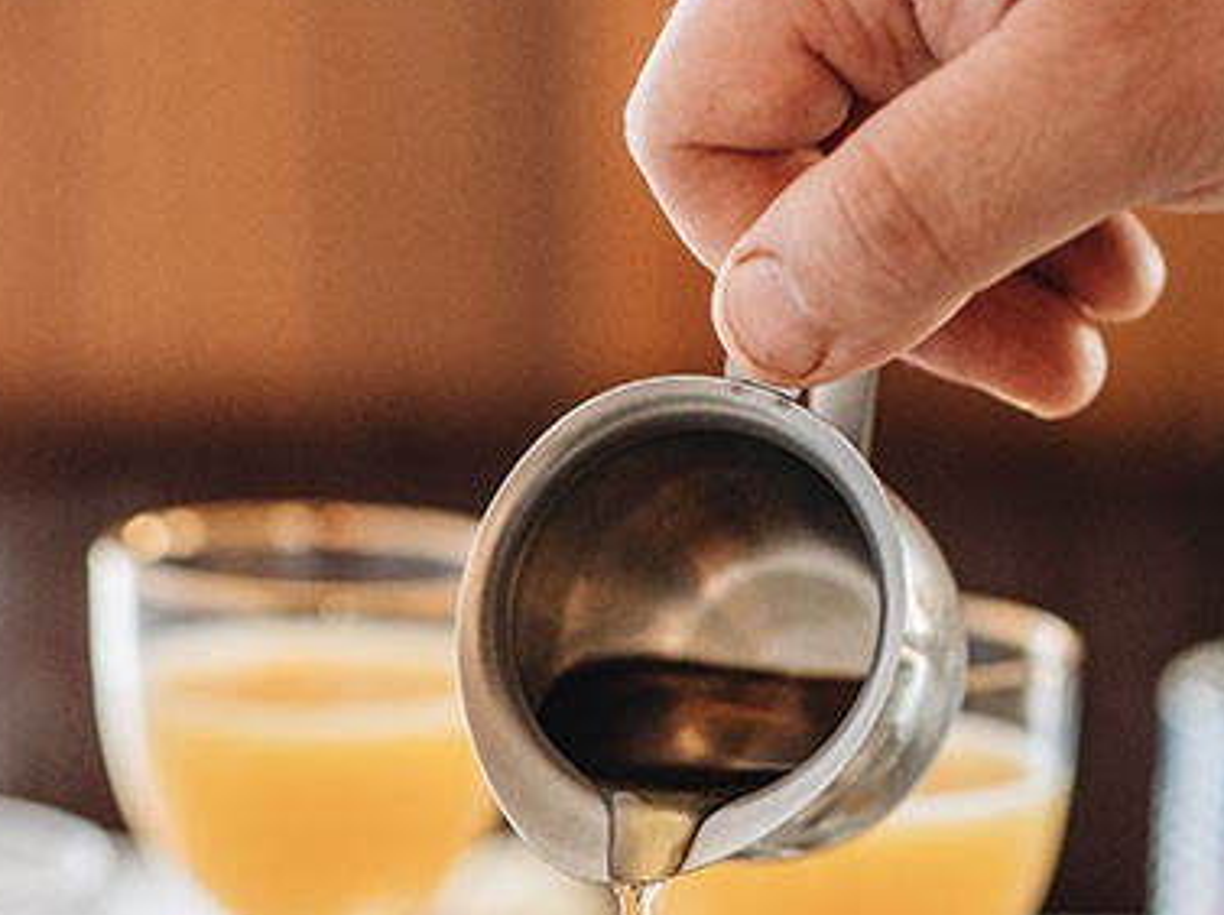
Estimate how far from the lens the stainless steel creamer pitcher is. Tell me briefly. In camera coordinates, the stainless steel creamer pitcher has a depth of 74.5 cm.
